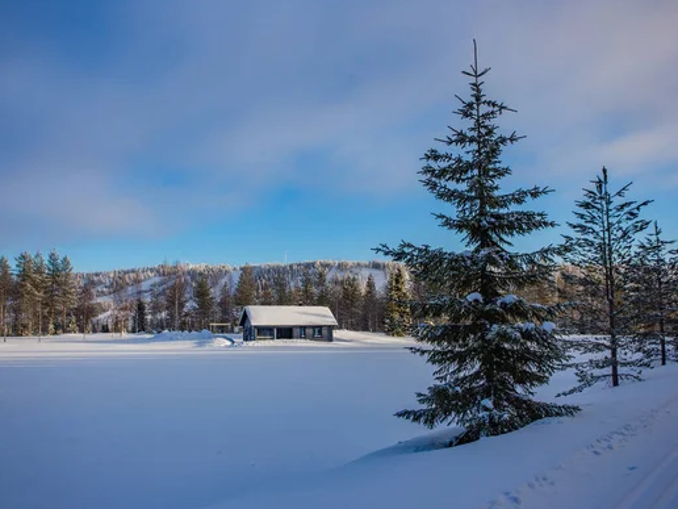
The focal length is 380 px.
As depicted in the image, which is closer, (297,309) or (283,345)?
(283,345)

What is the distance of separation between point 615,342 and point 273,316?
38782 millimetres

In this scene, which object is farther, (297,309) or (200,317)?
(200,317)

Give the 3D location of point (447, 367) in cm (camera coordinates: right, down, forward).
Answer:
(222, 232, 783)

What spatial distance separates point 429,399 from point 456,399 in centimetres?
51

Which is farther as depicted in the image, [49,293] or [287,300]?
[287,300]

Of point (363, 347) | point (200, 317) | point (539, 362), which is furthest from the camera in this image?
point (200, 317)

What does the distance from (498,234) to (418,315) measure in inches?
96.7

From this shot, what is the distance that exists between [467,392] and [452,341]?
0.99 metres

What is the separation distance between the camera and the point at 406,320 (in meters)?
53.3

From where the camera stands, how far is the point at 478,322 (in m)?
7.47

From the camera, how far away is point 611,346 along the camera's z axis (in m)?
12.3

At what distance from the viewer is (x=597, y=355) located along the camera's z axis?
32.7 metres

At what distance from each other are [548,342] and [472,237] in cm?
243

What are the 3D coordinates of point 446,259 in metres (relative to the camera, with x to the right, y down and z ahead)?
(2.09, 0.11, 7.49)

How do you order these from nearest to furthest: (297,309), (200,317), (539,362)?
(539,362)
(297,309)
(200,317)

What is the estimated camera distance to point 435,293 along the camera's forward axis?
833 centimetres

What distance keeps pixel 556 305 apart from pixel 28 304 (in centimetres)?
6287

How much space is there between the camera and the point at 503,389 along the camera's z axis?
7491 mm

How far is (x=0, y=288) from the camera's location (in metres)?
49.9

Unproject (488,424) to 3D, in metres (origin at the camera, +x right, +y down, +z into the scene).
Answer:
(2.74, 3.13, 7.06)

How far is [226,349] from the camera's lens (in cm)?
3727

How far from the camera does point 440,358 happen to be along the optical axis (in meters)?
7.66
